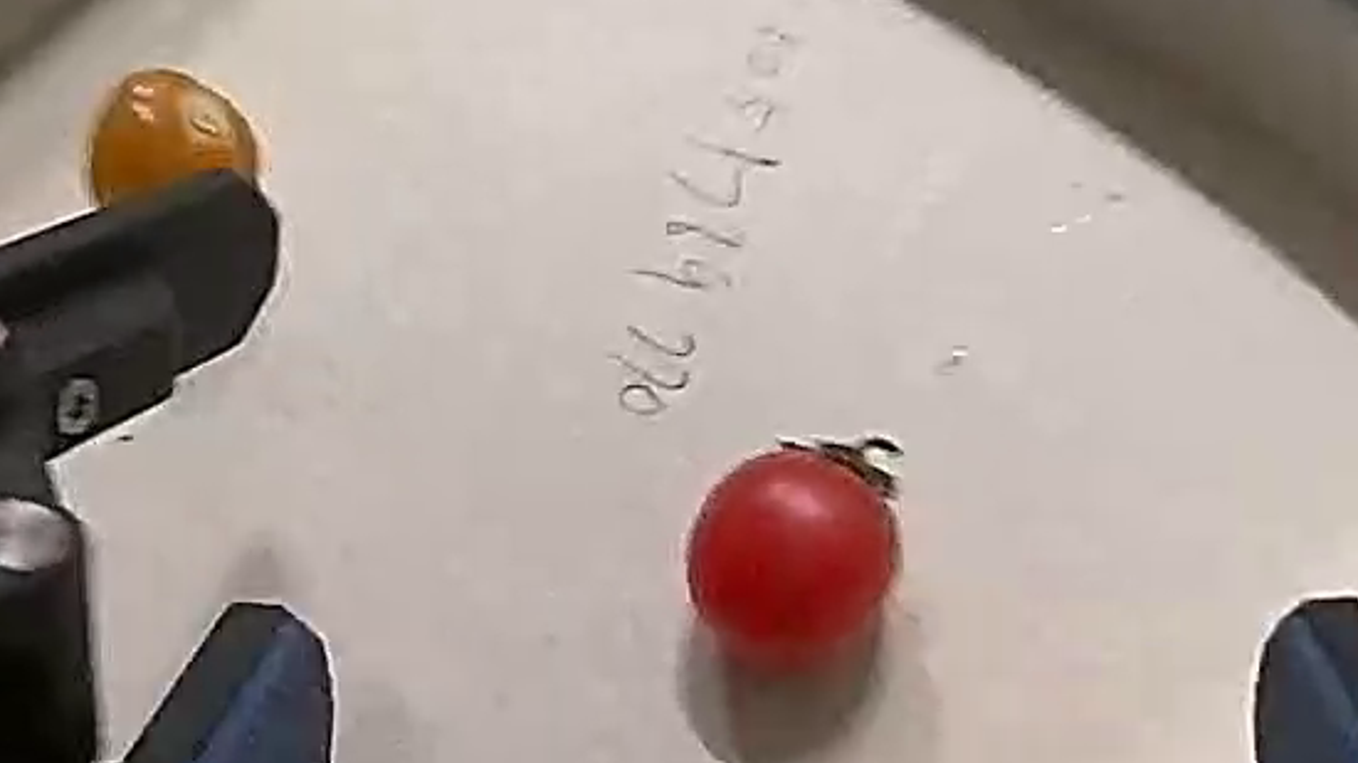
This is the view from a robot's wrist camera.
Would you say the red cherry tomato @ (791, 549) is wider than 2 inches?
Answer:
Nope
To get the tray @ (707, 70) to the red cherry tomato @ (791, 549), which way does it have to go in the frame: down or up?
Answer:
down
